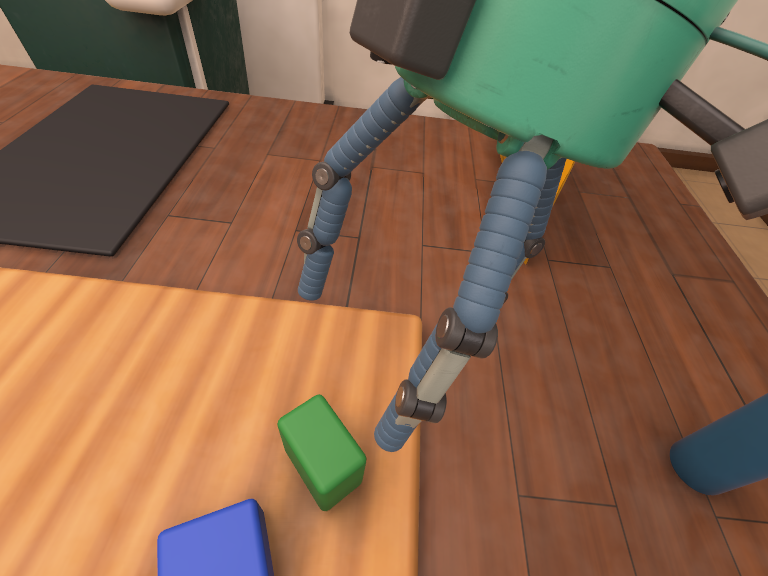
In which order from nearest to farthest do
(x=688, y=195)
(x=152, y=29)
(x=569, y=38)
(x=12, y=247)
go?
(x=569, y=38), (x=12, y=247), (x=688, y=195), (x=152, y=29)

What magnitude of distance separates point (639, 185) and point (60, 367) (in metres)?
0.974

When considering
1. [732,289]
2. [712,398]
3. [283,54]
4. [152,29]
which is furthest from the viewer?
[283,54]

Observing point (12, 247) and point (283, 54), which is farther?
point (283, 54)

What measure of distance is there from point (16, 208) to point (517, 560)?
2.581 feet

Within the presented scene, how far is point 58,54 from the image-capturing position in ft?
4.410

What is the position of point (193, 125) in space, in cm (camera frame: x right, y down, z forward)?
(-37.5, -32.0, 76.4)

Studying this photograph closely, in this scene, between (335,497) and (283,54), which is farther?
(283,54)

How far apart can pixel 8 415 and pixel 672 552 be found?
641 mm

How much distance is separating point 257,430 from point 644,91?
0.387 metres

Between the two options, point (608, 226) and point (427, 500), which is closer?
point (427, 500)

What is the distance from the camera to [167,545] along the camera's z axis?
28.0cm

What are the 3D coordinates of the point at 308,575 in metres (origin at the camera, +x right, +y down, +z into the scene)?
(-0.060, 0.230, 0.311)

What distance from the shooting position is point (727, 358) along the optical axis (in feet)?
1.697

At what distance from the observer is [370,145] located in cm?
19.2

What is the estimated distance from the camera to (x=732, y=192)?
11.5 cm

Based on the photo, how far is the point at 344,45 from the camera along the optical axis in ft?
6.920

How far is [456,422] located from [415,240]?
0.964 ft

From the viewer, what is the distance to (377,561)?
1.051ft

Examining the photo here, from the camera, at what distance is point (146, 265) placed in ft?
1.757

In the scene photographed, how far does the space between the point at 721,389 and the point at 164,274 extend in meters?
0.736

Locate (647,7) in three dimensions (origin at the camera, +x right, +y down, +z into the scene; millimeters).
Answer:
(69, -74, 102)

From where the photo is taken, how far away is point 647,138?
2362mm
